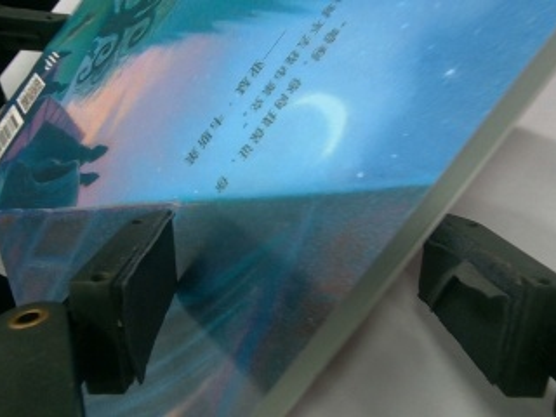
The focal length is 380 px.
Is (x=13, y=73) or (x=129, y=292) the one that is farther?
(x=13, y=73)

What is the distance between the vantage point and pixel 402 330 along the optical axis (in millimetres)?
113

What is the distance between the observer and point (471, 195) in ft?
0.38

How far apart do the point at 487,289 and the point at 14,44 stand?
0.938 feet

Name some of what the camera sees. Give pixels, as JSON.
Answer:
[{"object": "top book", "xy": [261, 112]}]

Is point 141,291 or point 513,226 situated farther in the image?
point 513,226

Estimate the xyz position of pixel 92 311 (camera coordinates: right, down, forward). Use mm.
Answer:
(-33, 18, 66)

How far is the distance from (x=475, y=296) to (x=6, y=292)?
47.6cm

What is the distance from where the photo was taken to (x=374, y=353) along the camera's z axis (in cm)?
11.4

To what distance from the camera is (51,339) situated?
0.06m

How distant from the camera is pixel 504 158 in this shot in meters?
0.12

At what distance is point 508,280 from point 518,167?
0.06 metres

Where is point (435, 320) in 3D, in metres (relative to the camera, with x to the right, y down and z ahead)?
(0.045, 0.032, 0.109)

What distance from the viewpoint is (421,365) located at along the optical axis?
0.11m

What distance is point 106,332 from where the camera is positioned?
0.07 metres

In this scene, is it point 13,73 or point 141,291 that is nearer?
point 141,291

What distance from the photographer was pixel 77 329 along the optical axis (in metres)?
0.07
